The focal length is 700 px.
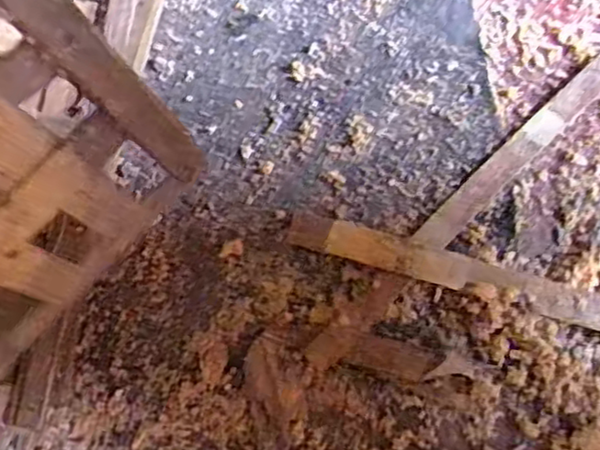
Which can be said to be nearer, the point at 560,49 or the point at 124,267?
the point at 124,267

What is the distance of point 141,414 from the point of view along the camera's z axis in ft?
1.822

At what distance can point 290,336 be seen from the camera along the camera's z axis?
57.3 centimetres

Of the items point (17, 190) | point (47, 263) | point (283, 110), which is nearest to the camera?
point (17, 190)

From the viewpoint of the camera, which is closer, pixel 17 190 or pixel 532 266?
pixel 17 190

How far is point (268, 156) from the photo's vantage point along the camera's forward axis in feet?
2.051

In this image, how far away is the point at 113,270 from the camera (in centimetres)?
59.0

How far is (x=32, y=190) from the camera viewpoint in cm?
38.9

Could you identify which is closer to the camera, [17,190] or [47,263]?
[17,190]

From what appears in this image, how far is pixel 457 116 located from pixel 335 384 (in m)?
0.269

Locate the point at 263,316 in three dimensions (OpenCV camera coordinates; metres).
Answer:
(-0.030, 0.076, 0.578)

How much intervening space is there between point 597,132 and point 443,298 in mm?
229

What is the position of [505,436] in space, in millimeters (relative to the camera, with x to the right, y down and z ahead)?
(163, 167, 555)

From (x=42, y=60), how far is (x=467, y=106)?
42.5cm

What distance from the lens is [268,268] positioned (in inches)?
23.33

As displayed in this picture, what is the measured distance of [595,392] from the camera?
1.900ft

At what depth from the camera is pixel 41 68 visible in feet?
1.094

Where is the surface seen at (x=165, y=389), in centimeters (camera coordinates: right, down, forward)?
(-10.8, 13.2, 56.1)

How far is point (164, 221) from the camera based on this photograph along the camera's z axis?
0.606 meters

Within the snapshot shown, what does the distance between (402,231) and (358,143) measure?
0.296 feet

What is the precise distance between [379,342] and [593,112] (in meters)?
0.307

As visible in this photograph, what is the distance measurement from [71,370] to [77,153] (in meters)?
0.241

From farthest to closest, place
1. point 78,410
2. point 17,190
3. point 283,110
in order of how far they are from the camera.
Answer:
point 283,110 → point 78,410 → point 17,190
